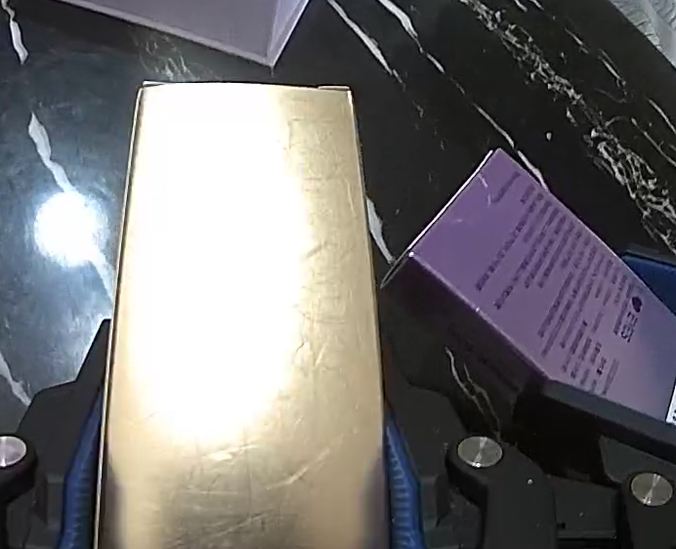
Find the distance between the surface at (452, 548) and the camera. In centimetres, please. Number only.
7.3
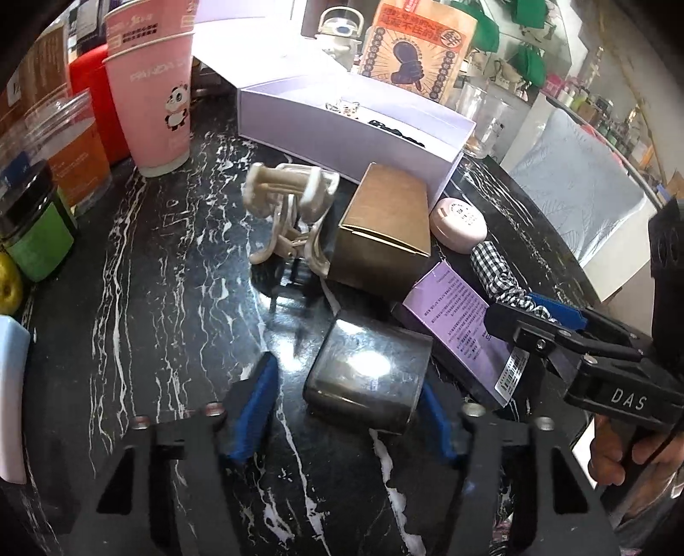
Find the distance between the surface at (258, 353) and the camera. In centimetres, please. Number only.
12.7
